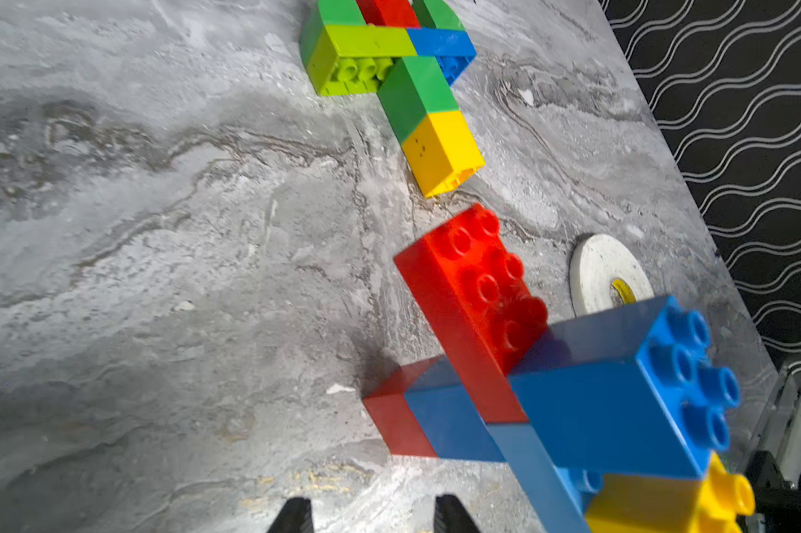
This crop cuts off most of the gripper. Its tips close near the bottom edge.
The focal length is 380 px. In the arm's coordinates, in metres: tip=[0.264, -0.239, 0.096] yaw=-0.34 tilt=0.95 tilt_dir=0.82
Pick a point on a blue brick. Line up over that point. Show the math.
Blue brick: at (624, 397)
Where the gripper would land: (280, 495)
Offset right in the image ~ 0.045 m
Offset up in the image ~ 0.026 m
Image right, in the arm's axes = (cos(yaw), sin(yaw)) = (cos(-0.34), sin(-0.34)) = (0.943, -0.333)
Image up, in the arm's axes = (-sin(yaw), cos(yaw)) = (0.333, 0.943)
Move = offset right * image right + offset up * image up = 0.045 * (0.943, -0.333) + 0.026 * (0.333, 0.943) = (0.051, 0.010) m
Goal = tip + move = (0.264, -0.239) + (0.051, 0.010) = (0.315, -0.229) m
Length of the move = sqrt(0.051**2 + 0.010**2) = 0.052 m
Lined up before the move (within 0.02 m)? 0.052 >= 0.02, so no
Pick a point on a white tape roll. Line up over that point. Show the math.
White tape roll: at (609, 282)
Where the gripper would land: (280, 495)
Offset right in the image ~ 0.275 m
Offset up in the image ~ 0.151 m
Image right, in the arm's axes = (cos(yaw), sin(yaw)) = (cos(-0.34), sin(-0.34)) = (0.943, -0.333)
Image up, in the arm's axes = (-sin(yaw), cos(yaw)) = (0.333, 0.943)
Move = offset right * image right + offset up * image up = 0.275 * (0.943, -0.333) + 0.151 * (0.333, 0.943) = (0.310, 0.051) m
Goal = tip + move = (0.264, -0.239) + (0.310, 0.051) = (0.574, -0.188) m
Length of the move = sqrt(0.310**2 + 0.051**2) = 0.314 m
Lined up before the move (within 0.02 m)? 0.314 >= 0.02, so no
